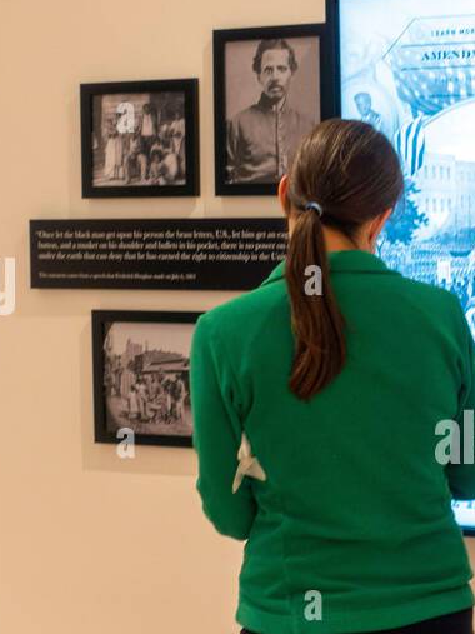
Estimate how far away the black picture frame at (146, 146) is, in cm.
483.6
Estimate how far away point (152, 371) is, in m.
4.938
